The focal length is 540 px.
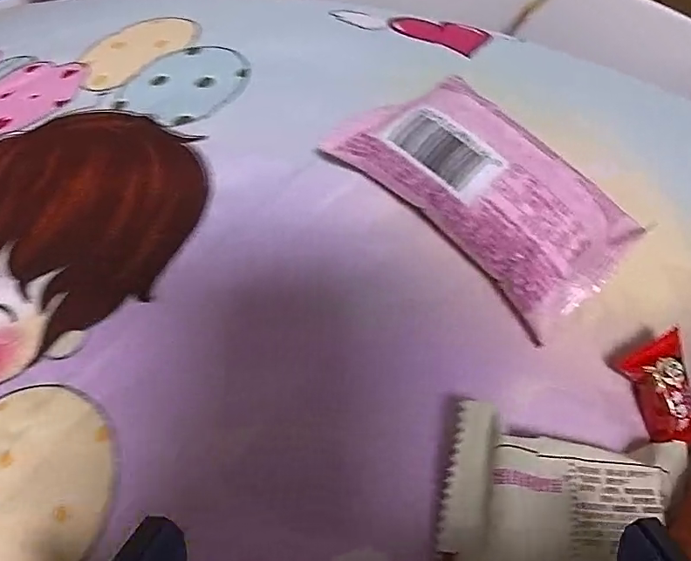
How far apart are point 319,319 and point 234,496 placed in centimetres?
5.9

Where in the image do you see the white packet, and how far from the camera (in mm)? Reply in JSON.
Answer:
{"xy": [532, 523], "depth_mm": 118}

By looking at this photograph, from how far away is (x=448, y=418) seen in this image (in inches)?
5.91

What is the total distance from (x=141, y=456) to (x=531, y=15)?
32.7 centimetres

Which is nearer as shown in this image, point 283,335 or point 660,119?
point 283,335

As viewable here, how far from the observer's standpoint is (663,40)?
0.954ft

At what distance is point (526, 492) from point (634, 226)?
4.25 inches

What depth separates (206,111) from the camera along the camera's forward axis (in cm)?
21.5

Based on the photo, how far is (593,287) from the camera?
6.49 inches

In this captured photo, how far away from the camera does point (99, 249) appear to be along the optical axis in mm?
172

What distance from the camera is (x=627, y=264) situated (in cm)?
19.2

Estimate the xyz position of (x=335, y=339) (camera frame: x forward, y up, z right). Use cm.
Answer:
(16.1, -1.8, -0.3)

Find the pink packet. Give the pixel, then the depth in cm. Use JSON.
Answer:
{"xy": [480, 192], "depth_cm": 16.5}

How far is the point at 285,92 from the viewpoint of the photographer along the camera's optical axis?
22.5 cm

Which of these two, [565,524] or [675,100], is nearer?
[565,524]

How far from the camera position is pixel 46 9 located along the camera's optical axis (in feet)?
0.915

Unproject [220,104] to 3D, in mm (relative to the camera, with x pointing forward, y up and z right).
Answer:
(218, 77, -54)

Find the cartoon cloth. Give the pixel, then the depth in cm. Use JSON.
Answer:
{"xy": [244, 331], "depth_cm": 16.0}

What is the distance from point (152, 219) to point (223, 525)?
0.107m

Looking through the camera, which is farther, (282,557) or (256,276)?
(256,276)
